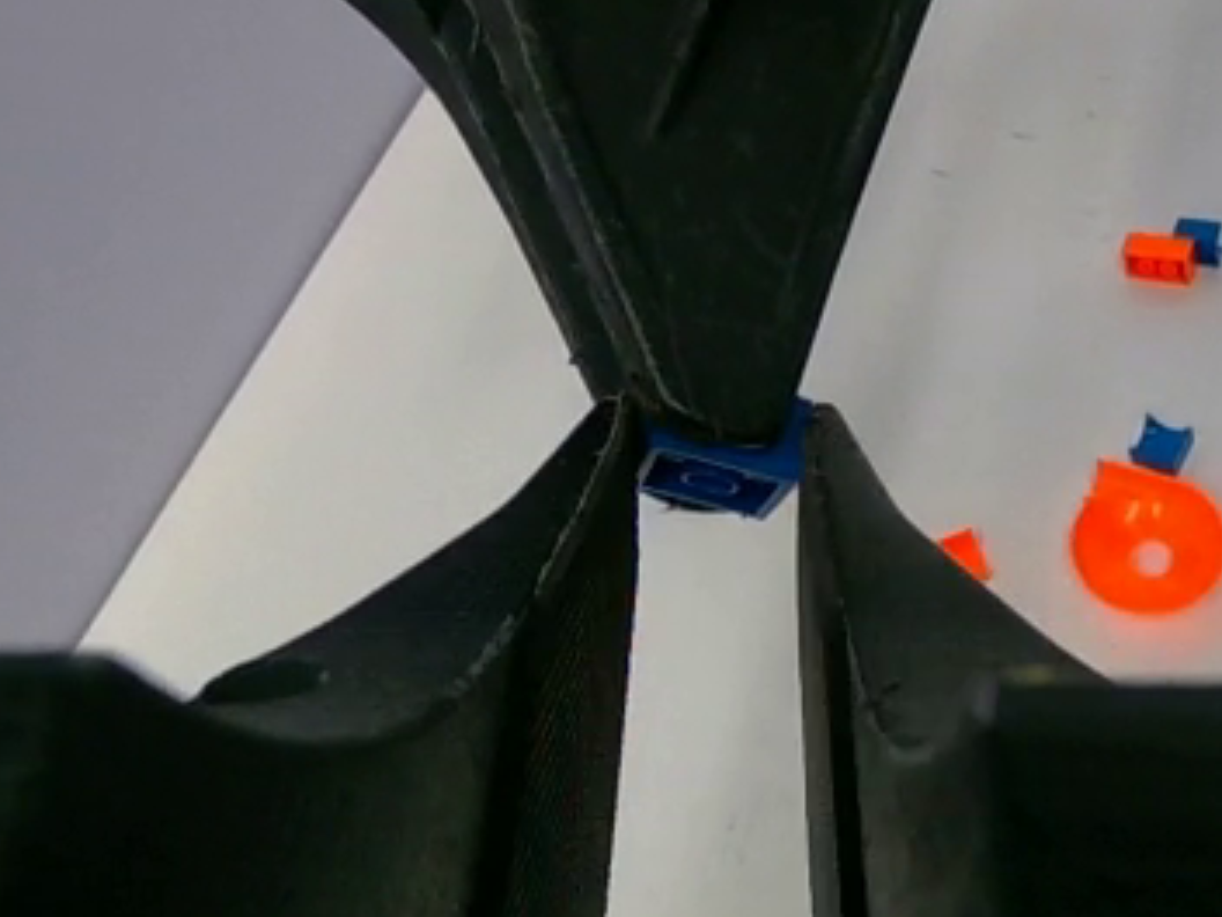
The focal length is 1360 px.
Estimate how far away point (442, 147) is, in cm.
67.5
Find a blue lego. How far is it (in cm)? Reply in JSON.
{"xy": [682, 470], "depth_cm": 12.2}
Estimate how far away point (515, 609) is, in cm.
8.9
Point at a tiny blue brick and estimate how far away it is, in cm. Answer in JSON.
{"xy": [1206, 234], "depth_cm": 48.7}
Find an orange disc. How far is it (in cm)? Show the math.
Location: (1150, 547)
Endpoints: (1126, 611), (1173, 480)
Size in pixels = √((1173 - 1126)² + (611 - 480)²) = 139 px
Actual size ≈ 4.3 cm
Depth = focal length · actual size / size in pixels = 1360 · 4.3 / 139 = 42.1 cm
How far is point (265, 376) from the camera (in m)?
0.616
